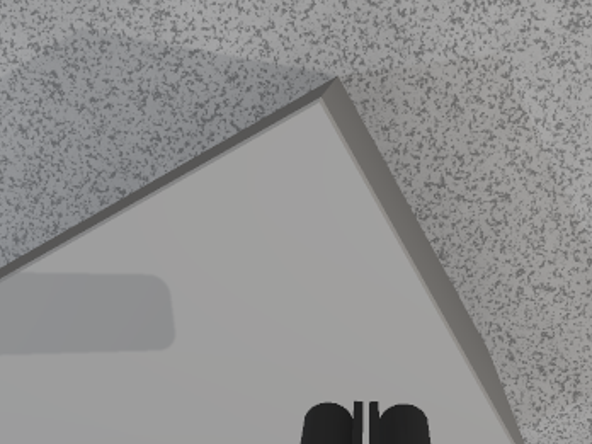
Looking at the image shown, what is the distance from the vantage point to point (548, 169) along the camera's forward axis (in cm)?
23.2

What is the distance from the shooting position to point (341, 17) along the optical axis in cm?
22.6

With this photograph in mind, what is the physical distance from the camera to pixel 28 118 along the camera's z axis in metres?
0.25

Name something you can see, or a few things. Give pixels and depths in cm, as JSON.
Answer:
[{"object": "box", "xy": [174, 392], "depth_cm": 16.8}]

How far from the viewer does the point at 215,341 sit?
163mm

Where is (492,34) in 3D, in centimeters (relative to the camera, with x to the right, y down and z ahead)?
(6.6, -6.2, 22.2)

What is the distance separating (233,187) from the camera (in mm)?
153

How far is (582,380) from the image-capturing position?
251mm

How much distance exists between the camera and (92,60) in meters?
0.24

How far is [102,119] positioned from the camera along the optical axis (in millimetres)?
244
